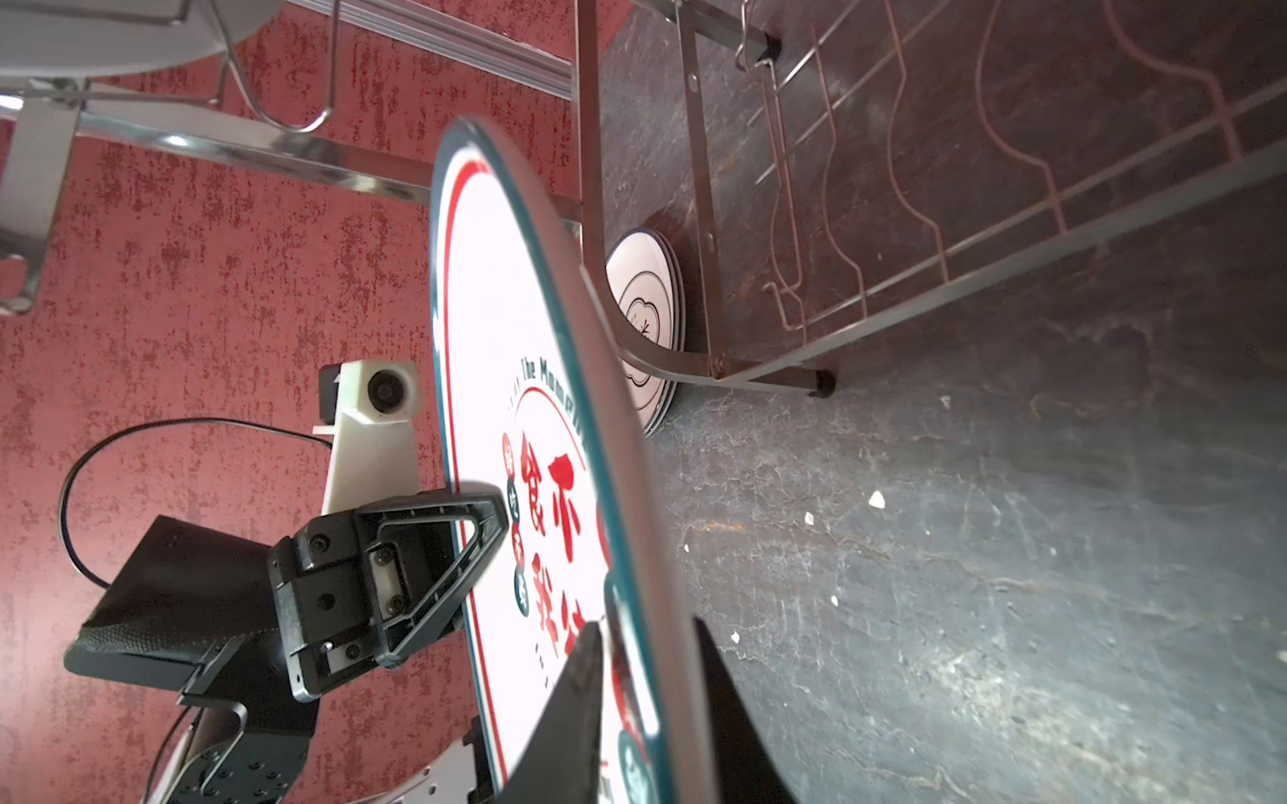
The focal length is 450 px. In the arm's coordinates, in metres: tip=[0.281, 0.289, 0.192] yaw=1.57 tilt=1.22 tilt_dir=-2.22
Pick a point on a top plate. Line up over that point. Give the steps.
Top plate: pixel (538, 420)
Where the gripper would land: (1072, 571)
Gap right in the picture: about -0.043 m
Gap up in the picture: about 0.049 m
Picture right, in the arm's axes = (cos(yaw), sin(yaw)) = (cos(1.57), sin(1.57)) = (0.001, 1.000)
Picture up, in the arm's axes = (-sin(yaw), cos(yaw)) = (-1.000, 0.001)
Move = gap right * picture right + gap up * picture up = -0.043 * (0.001, 1.000) + 0.049 * (-1.000, 0.001) = (-0.049, -0.043) m
New position = tip + move = (0.281, 0.289) + (-0.049, -0.043) = (0.232, 0.246) m
Length of the move = sqrt((-0.049)^2 + (-0.043)^2) = 0.065 m
Lined up before moving (within 0.02 m)? 0.065 >= 0.02, so no
